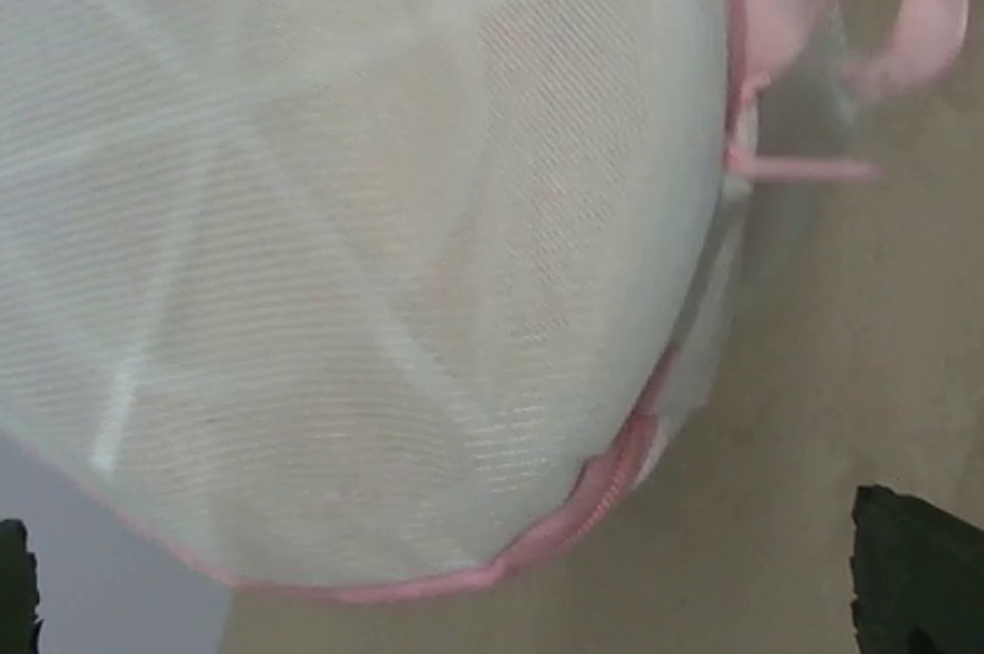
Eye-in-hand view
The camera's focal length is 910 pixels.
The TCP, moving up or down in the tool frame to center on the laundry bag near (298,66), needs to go 3.7 cm up.
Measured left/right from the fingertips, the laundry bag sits 2.1 cm left.
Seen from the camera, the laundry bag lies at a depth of 13.6 cm.
